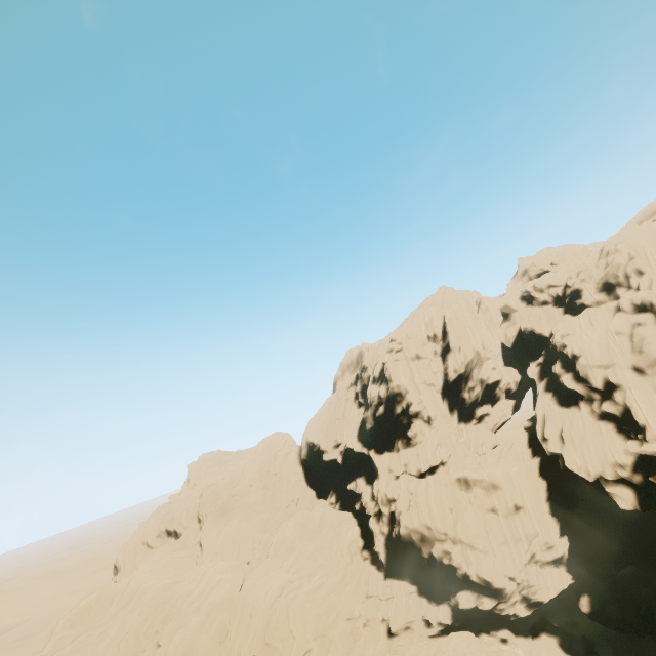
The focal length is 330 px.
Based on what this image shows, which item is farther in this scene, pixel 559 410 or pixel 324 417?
pixel 324 417

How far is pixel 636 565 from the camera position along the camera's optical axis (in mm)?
32000

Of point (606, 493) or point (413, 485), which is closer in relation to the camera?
point (606, 493)

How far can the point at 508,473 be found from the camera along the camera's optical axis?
3947 centimetres

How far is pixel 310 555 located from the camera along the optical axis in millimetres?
47969

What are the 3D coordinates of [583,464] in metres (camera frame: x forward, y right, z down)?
(35.09, 27.36, 14.64)

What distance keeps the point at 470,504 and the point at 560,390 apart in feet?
63.6

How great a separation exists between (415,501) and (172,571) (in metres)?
39.1

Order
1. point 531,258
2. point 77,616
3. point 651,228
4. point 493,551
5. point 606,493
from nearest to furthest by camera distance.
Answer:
1. point 606,493
2. point 493,551
3. point 77,616
4. point 651,228
5. point 531,258

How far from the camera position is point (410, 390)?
46750 mm

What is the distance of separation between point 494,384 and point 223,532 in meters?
49.8

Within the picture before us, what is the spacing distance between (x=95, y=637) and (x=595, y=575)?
56.8 meters

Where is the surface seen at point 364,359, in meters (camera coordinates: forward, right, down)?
(62.62, 6.95, 5.97)

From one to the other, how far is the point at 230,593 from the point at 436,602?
2623 centimetres

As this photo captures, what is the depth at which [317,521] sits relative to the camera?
5309 cm

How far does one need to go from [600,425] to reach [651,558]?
39.9 feet

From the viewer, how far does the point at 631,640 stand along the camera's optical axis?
32594 mm

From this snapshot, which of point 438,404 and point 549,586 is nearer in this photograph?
point 549,586

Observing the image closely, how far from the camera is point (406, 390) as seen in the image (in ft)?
154

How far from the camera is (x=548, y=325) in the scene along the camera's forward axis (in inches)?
2029

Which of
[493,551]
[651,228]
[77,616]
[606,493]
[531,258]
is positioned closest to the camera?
[606,493]

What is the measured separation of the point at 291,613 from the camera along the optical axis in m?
39.8

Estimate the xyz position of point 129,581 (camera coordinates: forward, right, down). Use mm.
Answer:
(44938, -27173, 34756)
